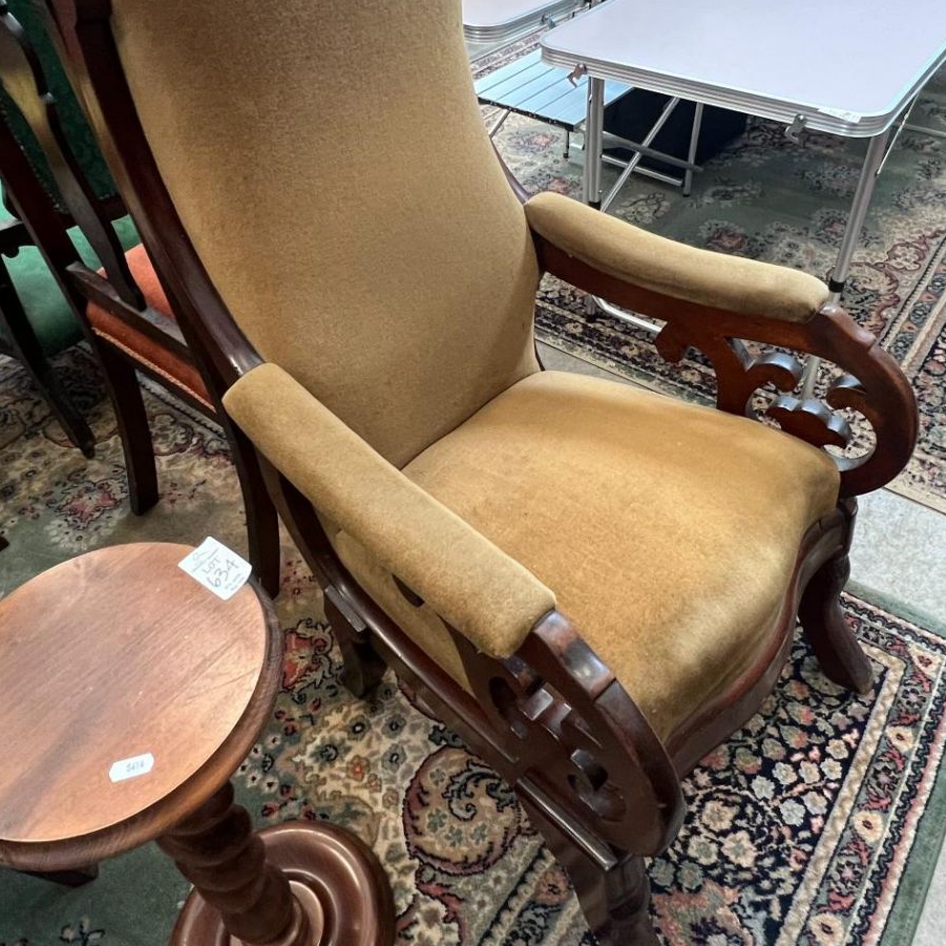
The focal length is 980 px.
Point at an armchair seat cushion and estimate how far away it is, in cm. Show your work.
Position in the image: (630, 526)
Opposite edges: (407, 465), (791, 570)
Apparent span = sqrt((791 - 407)^2 + (570 - 465)^2) = 398 px
Actual span: about 39.6 cm
Depth = focal length * actual span / apparent span = 980 * 39.6 / 398 = 97.5 cm
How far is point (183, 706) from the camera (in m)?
0.74
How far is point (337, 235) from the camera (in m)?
0.95
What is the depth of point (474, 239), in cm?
106.5
